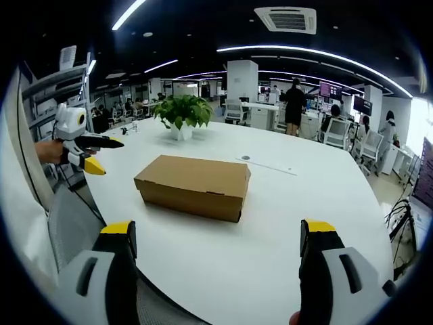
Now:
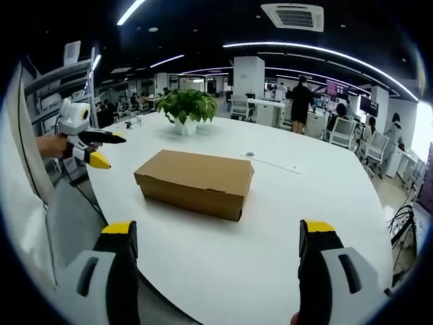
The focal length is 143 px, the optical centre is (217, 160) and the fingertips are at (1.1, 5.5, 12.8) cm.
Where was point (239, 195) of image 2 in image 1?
[238, 197]
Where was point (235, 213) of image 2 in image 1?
[234, 215]
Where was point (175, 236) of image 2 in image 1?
[176, 239]
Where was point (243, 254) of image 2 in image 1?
[243, 254]
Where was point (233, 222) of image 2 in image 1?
[233, 223]
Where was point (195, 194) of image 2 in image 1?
[194, 197]
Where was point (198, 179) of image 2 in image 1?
[197, 182]
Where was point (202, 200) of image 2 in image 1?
[202, 203]
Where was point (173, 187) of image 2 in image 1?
[173, 191]
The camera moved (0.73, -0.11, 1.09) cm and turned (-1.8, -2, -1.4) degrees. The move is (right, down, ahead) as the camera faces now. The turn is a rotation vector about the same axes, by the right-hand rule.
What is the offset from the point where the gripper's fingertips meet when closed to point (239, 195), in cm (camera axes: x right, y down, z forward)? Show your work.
Same point in image 1: (238, 197)
Lens distortion: small
Without the rotation = (238, 197) rotated by (1.8, 2, 1.4) degrees = (242, 193)
Disparity in x = 242 - 239 = 3 px, too small to triangulate
Depth by eye: about 28.0 cm
Right of the camera: about 4.5 cm
Down from the camera: about 7.2 cm
Offset = (right, down, depth) - fingertips = (4.5, 7.2, 28.0) - (1.1, 5.5, 12.8) = (3.4, 1.7, 15.2) cm
If I closed now, would that point be between the fingertips? no
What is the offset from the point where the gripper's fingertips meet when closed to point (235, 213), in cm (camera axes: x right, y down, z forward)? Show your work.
Same point in image 1: (234, 215)
Lens distortion: small
Without the rotation = (234, 215) rotated by (1.8, 2, 1.4) degrees = (238, 211)
Disparity in x = 238 - 235 = 3 px, too small to triangulate
Depth by eye: about 31.2 cm
Right of the camera: about 4.2 cm
Down from the camera: about 12.4 cm
Offset = (right, down, depth) - fingertips = (4.2, 12.4, 31.2) - (1.1, 5.5, 12.8) = (3.1, 6.9, 18.4) cm
If I closed now, would that point be between the fingertips? no
